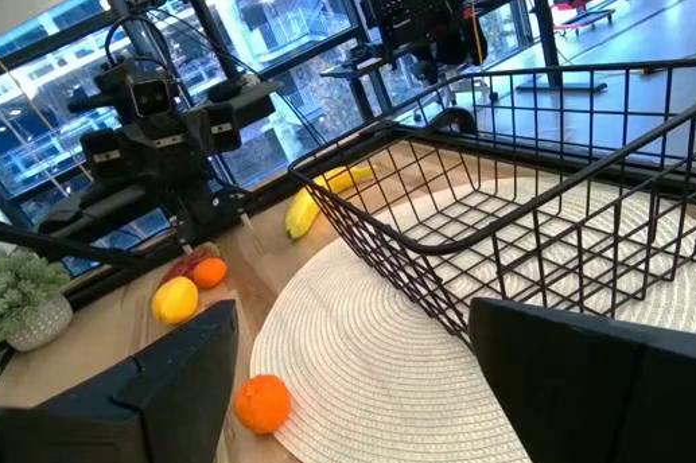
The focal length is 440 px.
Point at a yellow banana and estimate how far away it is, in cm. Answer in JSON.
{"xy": [302, 213], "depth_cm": 60.5}
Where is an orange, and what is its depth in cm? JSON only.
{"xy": [263, 401], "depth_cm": 31.4}
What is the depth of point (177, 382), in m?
0.069
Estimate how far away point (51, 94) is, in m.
3.175
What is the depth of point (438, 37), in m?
2.597
